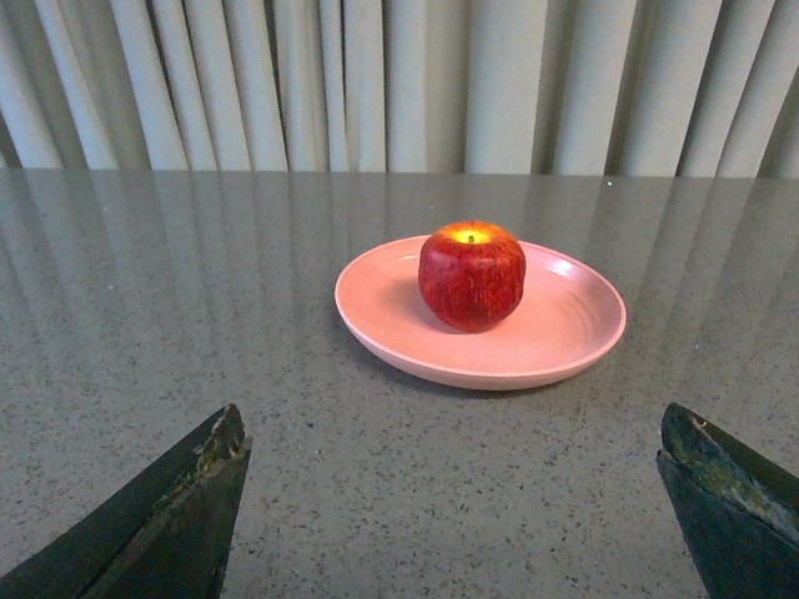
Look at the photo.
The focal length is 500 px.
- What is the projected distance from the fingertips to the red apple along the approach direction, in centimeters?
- 19.5 centimetres
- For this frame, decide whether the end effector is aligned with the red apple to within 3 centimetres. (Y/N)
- N
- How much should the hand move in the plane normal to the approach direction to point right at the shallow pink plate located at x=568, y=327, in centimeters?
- right by 10.9 centimetres, down by 11.6 centimetres
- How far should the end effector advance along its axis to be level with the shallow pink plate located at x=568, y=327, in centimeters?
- 21.4 centimetres
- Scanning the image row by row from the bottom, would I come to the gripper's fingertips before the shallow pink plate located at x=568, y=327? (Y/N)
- Y
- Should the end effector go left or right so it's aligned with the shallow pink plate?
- right
